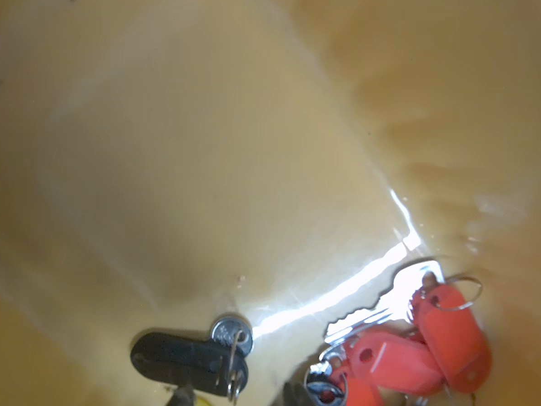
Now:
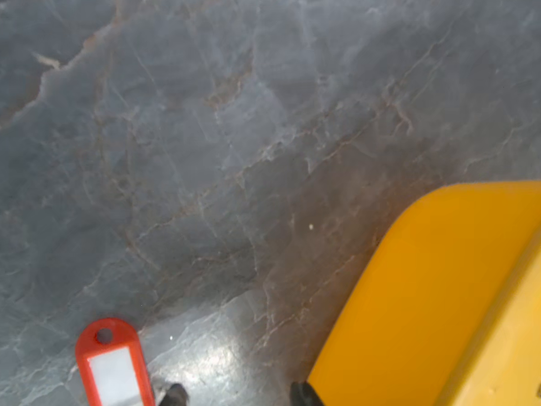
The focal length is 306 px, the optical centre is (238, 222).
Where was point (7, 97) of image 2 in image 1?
out of view
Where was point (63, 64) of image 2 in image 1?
out of view
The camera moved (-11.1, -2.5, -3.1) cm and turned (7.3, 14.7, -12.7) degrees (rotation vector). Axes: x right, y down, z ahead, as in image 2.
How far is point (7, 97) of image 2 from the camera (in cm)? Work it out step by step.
In image 1: out of view, so can't triangulate
Depth by eye ≈ 9.4 cm
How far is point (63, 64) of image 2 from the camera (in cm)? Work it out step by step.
In image 1: out of view, so can't triangulate
Depth by eye ≈ 9.7 cm
